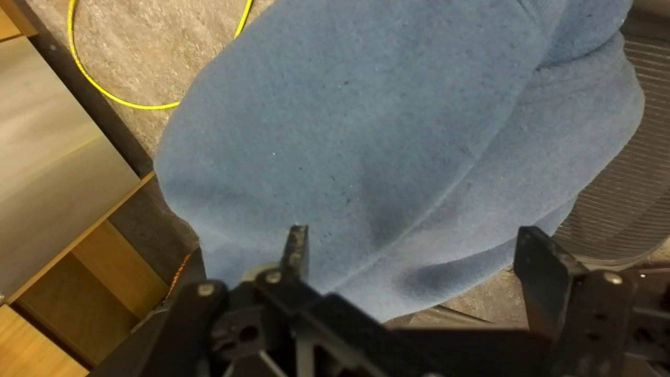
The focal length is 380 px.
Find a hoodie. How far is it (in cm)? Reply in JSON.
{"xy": [366, 120], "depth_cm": 17.5}
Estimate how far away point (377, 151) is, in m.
0.18
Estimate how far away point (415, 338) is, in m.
0.09
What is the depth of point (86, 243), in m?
1.59
